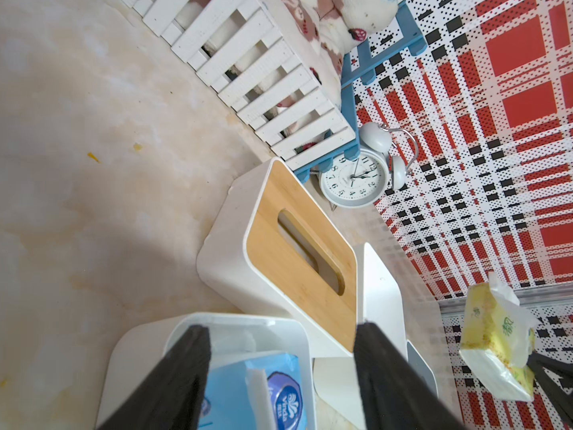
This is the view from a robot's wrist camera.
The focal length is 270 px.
Is moving up or moving down in the wrist cam view what aims the gripper at the blue tissue paper pack at (232, 399)? Go down to aim at the blue tissue paper pack at (232, 399).
What advance is still needed to bring the fingertips level with the blue tissue paper pack at (232, 399)? Roughly 2cm ahead of the tips.
Does reaching the blue tissue paper pack at (232, 399) mean moving the hand left or right? My answer: left.
